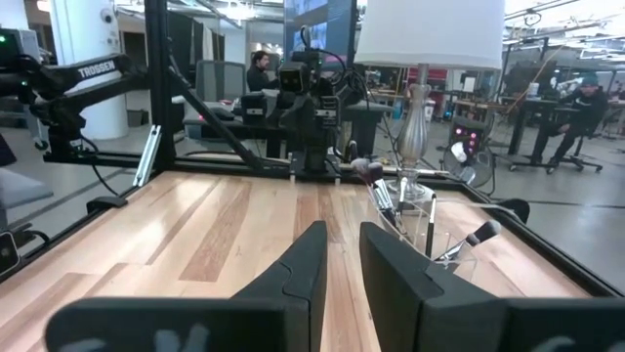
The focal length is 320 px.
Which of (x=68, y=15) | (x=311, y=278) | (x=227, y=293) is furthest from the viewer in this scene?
(x=68, y=15)

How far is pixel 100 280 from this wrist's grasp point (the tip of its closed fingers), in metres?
0.38

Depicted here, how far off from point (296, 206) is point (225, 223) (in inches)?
5.65

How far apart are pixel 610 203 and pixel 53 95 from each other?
4548 mm

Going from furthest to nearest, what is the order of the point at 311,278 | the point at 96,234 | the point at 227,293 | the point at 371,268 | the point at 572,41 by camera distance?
1. the point at 572,41
2. the point at 96,234
3. the point at 227,293
4. the point at 371,268
5. the point at 311,278

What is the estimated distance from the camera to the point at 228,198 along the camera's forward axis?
621mm

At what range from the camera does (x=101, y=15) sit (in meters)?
3.65

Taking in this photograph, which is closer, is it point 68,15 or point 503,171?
point 68,15

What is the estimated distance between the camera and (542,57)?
4090mm

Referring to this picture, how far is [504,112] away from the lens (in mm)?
4298

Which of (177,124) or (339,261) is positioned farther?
(177,124)

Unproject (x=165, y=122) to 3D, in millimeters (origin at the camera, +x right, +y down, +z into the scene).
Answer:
(-333, -121, 709)

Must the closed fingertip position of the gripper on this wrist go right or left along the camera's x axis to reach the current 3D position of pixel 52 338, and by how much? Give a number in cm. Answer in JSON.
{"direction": "left", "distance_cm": 4.1}

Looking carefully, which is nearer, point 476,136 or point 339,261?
point 339,261

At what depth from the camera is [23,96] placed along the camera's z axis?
0.63 meters

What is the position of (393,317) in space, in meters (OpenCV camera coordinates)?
(0.019, 0.033, 0.074)

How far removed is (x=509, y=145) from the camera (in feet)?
14.43

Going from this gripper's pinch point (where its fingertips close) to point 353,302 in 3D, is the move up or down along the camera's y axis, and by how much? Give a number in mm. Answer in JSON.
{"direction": "down", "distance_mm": 126}

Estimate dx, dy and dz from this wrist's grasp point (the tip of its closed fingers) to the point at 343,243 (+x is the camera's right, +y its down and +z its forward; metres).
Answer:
(0.035, 0.085, 0.380)

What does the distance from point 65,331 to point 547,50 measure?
17.497 ft

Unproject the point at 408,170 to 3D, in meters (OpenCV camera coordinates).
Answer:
(0.186, -0.012, 0.620)

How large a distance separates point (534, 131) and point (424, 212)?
470.3 centimetres

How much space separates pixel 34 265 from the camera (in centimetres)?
37.8

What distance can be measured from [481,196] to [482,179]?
3.02 meters

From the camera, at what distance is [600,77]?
4.04m

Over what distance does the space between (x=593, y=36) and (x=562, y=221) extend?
273.8cm

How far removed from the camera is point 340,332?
32.0 cm
